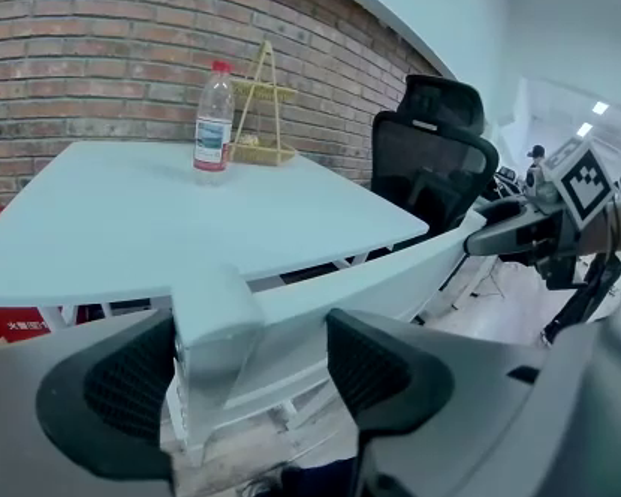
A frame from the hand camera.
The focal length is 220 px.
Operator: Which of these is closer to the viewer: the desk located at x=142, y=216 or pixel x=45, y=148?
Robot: The desk located at x=142, y=216
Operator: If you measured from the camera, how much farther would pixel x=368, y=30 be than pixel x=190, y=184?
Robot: About 38.5 cm
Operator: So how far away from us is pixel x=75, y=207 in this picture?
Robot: About 20.1 cm
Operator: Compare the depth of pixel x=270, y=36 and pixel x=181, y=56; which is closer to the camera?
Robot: Pixel x=181, y=56
